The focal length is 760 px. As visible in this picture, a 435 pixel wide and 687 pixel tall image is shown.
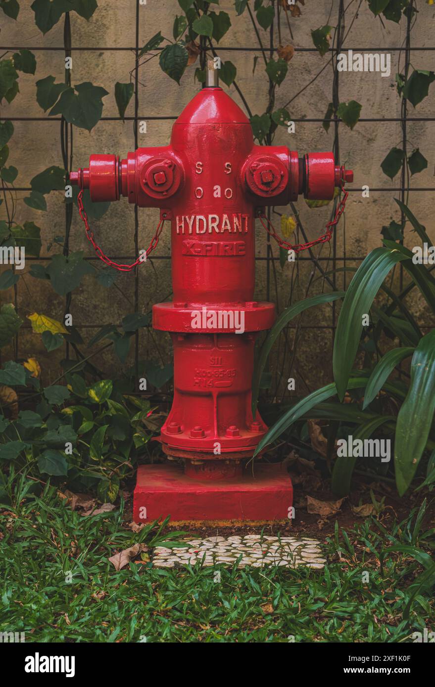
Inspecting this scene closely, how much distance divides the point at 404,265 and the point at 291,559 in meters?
0.96

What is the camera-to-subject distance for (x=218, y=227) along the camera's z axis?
252 centimetres

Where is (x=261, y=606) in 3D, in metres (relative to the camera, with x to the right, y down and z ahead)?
(0.12, 0.69, 2.00)

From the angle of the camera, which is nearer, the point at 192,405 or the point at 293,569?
the point at 293,569

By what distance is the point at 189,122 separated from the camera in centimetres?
252

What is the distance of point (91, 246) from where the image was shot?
335cm

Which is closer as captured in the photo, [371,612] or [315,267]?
[371,612]

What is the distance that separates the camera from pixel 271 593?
2.06 metres

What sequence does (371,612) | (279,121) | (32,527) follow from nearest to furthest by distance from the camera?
(371,612), (32,527), (279,121)

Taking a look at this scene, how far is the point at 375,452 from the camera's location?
279 centimetres

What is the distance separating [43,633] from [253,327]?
3.85 ft

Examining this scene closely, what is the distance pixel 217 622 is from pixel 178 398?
911 mm

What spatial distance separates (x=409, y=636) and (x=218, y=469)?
95cm

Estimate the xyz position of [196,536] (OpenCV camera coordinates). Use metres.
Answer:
(-0.07, 0.63, 2.47)

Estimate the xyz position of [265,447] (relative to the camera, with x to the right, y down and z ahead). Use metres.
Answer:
(0.17, 0.38, 2.75)

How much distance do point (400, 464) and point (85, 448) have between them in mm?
1386

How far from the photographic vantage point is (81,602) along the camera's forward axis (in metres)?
2.01

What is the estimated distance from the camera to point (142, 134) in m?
3.26

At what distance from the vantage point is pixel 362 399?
9.17 ft

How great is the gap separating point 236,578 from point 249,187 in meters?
1.23

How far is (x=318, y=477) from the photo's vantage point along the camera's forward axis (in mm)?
2867

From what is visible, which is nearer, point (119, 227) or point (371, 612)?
point (371, 612)

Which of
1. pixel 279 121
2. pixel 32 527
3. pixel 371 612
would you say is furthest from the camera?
pixel 279 121
